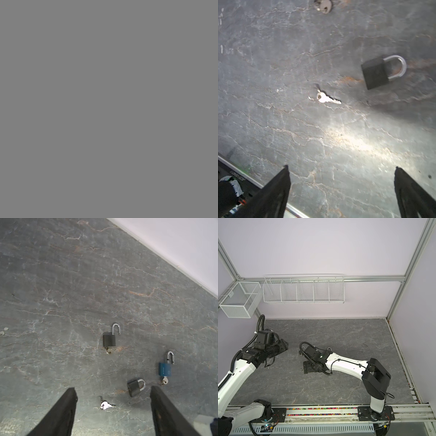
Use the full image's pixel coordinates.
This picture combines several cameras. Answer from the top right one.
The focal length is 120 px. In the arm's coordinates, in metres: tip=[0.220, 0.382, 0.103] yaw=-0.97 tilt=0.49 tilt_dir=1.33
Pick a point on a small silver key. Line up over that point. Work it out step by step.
Small silver key: pixel (326, 98)
Going straight down, the gripper lands at: (361, 134)
Error right in the image ≈ -0.054 m
Error up in the image ≈ 0.049 m
Image right, in the arm's axes = (cos(yaw), sin(yaw)) = (cos(-0.97), sin(-0.97)) = (0.565, -0.825)
Image up, in the arm's axes = (-sin(yaw), cos(yaw)) = (0.825, 0.565)
Move = error right × image right + error up × image up = -0.054 × (0.565, -0.825) + 0.049 × (0.825, 0.565) = (0.010, 0.072) m
Goal = tip + move = (0.220, 0.382) + (0.010, 0.072) = (0.230, 0.454) m
Length of the move = √(0.010² + 0.072²) = 0.073 m
Lined up before moving (within 0.02 m)? 0.073 ≥ 0.02, so no
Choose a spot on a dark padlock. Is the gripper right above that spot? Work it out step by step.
Dark padlock: pixel (379, 72)
Going straight down, the gripper lands at: (361, 134)
Error right in the image ≈ 0.024 m
Error up in the image ≈ 0.081 m
Image right, in the arm's axes = (cos(yaw), sin(yaw)) = (cos(-0.97), sin(-0.97)) = (0.565, -0.825)
Image up, in the arm's axes = (-sin(yaw), cos(yaw)) = (0.825, 0.565)
Move = error right × image right + error up × image up = 0.024 × (0.565, -0.825) + 0.081 × (0.825, 0.565) = (0.080, 0.026) m
Goal = tip + move = (0.220, 0.382) + (0.080, 0.026) = (0.300, 0.408) m
Length of the move = √(0.080² + 0.026²) = 0.084 m
Lined up (within 0.02 m)? 0.084 ≥ 0.02, so no
